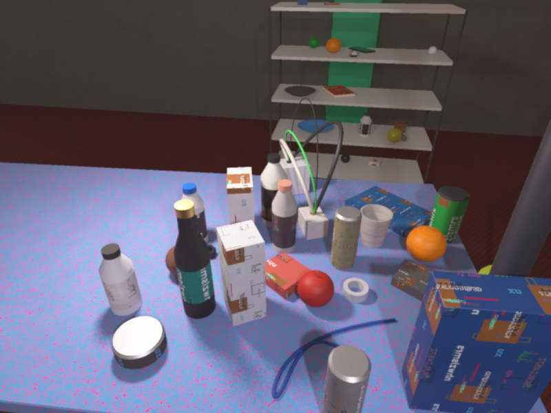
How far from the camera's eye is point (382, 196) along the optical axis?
1.03 meters

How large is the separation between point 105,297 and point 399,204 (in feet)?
2.42

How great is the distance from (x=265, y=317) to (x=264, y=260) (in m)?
0.14

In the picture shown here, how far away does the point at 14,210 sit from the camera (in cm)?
99.9

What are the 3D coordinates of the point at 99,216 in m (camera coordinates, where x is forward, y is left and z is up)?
(0.974, 0.457, -0.026)

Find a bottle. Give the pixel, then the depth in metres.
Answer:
(284,218), 0.795 metres

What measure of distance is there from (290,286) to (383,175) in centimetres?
159.8

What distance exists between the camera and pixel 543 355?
0.46 m

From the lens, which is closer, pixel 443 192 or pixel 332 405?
pixel 332 405

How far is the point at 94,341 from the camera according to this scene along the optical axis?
65.0cm

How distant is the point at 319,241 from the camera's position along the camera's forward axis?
0.88 m

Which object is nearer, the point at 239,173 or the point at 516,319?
the point at 516,319

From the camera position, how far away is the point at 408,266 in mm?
780

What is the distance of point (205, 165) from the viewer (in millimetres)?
2796

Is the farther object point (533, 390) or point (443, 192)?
point (443, 192)

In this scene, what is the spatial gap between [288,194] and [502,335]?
0.45 meters

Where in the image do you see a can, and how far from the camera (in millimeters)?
(346, 237), 750 millimeters

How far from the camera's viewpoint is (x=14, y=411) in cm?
57.2

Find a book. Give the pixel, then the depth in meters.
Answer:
[399, 207], 0.983 meters

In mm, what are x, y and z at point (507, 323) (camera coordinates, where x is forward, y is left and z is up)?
(438, -272, -136)
